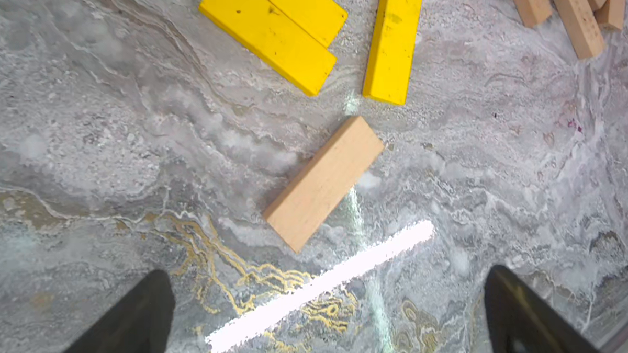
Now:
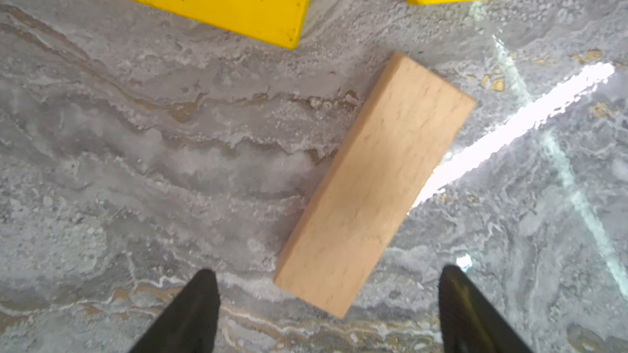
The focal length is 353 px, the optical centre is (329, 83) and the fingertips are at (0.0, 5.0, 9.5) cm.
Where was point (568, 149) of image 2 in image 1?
[414, 189]
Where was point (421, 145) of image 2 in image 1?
[354, 165]
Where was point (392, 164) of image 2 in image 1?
[340, 171]
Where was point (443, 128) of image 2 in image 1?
[365, 160]
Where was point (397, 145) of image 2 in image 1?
[347, 159]
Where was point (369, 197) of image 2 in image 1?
[324, 187]
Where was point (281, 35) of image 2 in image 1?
[313, 88]
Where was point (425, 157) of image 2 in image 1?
[354, 173]
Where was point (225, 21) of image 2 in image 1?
[291, 72]
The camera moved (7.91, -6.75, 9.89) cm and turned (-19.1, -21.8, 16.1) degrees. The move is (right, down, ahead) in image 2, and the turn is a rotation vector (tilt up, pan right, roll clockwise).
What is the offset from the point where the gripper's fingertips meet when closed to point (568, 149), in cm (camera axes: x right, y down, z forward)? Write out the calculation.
Same point in image 1: (414, 189)
Lens distortion: small
Without the rotation = (414, 189) rotated by (19.1, 21.8, -16.1) degrees = (587, 24)
Disparity in y = 24 - 149 = -125 px
Pixels from centre = 24 - 83 = -59 px
Depth = (focal length * move down - pixels from centre * move ahead) / disparity = (353 * (-6.75) - (-59) * 9.89) / (-125) = (-2382.75 - (-583.51)) / (-125) = -1799.24 / (-125) = 14.4 cm
Right of the camera ≈ 9.8 cm
Down from the camera ≈ 2.5 cm
Offset = (right, down, depth) - fingertips = (9.8, 2.5, 14.4) - (0.0, 5.0, 9.5) = (9.8, -2.5, 4.9) cm
Between the fingers? no
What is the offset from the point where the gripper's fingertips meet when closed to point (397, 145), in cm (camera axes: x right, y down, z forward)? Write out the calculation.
Same point in image 1: (347, 159)
Lens distortion: small
Without the rotation = (347, 159) rotated by (19.1, 21.8, -16.1) degrees = (495, 13)
Disparity in y = 13 - 145 = -132 px
Pixels from centre = 13 - 83 = -70 px
Depth = (focal length * move down - pixels from centre * move ahead) / disparity = (353 * (-6.75) - (-70) * 9.89) / (-132) = (-2382.75 - (-692.3)) / (-132) = -1690.45 / (-132) = 12.8 cm
Right of the camera ≈ 2.5 cm
Down from the camera ≈ 2.1 cm
Offset = (right, down, depth) - fingertips = (2.5, 2.1, 12.8) - (0.0, 5.0, 9.5) = (2.5, -2.9, 3.3) cm
Between the fingers? no
